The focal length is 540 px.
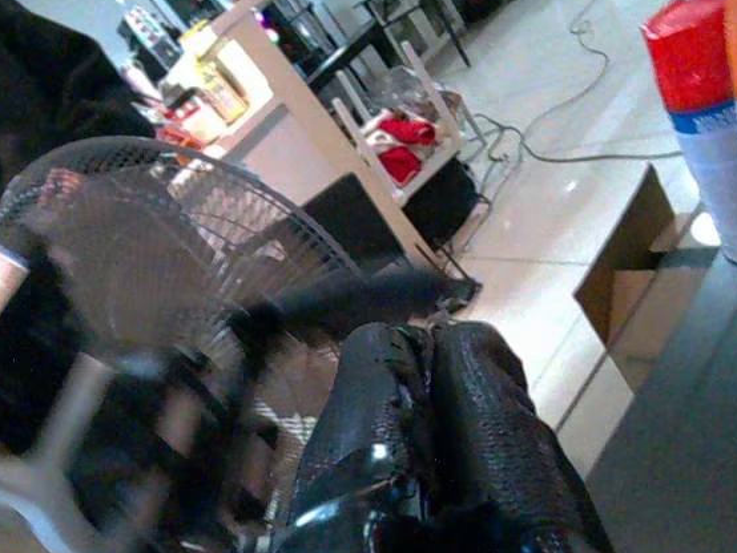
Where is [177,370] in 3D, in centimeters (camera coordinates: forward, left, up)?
(15.7, 5.6, -2.7)

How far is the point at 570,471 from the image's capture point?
0.210ft

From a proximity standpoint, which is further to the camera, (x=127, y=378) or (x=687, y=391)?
(x=687, y=391)

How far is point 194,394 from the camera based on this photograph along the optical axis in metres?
0.158

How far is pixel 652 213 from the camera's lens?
896 millimetres

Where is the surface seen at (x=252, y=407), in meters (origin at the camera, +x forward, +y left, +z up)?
(0.177, 0.039, -0.043)

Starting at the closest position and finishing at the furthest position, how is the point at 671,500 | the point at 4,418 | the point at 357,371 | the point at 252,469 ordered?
the point at 357,371 → the point at 4,418 → the point at 252,469 → the point at 671,500

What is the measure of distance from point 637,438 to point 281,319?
0.299 m

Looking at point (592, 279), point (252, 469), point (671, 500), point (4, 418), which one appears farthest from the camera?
point (592, 279)

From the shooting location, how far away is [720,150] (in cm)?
35.3

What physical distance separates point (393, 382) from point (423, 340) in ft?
0.053

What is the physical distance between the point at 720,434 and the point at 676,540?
73mm

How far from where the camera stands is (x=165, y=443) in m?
0.147

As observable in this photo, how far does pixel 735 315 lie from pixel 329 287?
0.352 m

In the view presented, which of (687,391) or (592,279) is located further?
(592,279)

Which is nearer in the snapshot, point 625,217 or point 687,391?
point 687,391

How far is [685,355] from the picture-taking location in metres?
0.388

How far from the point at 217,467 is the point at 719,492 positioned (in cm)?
29.7

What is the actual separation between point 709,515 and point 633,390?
0.105 m

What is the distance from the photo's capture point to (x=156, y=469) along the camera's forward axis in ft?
0.475

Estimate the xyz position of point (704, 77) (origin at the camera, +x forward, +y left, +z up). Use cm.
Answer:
(32.5, -20.2, 12.0)

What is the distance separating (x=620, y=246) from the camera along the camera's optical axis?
864 mm

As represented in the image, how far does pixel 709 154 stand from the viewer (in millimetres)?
359
